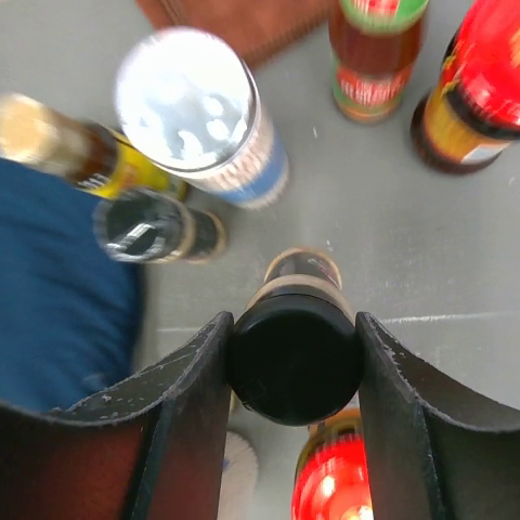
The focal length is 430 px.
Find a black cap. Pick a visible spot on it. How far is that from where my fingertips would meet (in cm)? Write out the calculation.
Where the fingertips would meet: at (296, 321), depth ~ 14.9 cm
Black cap: at (294, 358), depth ~ 11.9 cm
Forward = object depth - fingertip depth = 11.9 - 14.9 = -3.0 cm
Right of the fingertips ~ 0.0 cm
Down from the fingertips ~ 0.6 cm
Total distance = sqrt(forward**2 + right**2 + down**2) = sqrt((-3.0)**2 + 0.0**2 + 0.6**2) = 3.1 cm
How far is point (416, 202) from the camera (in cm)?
31.6
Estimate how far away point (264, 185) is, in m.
0.260
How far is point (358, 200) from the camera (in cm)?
31.9
